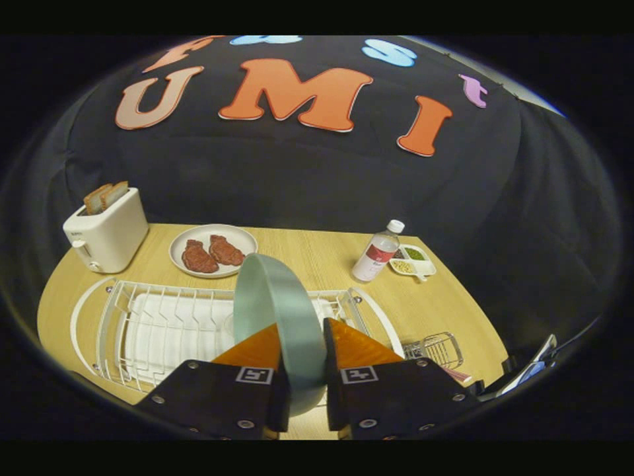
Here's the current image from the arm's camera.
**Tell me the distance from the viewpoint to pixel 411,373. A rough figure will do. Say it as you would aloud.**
Sixty-two millimetres

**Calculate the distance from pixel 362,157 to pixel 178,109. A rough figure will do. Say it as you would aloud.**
Five hundred fifty-six millimetres

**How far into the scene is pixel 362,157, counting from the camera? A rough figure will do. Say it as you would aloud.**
Five hundred ninety-nine millimetres

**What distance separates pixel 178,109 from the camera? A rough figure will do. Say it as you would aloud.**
Three hundred eighty-seven millimetres

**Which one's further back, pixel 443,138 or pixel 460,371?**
Pixel 443,138

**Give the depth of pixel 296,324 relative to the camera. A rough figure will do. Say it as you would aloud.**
Ninety-seven millimetres

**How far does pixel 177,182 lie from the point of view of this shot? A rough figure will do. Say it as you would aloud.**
Five hundred twenty-four millimetres

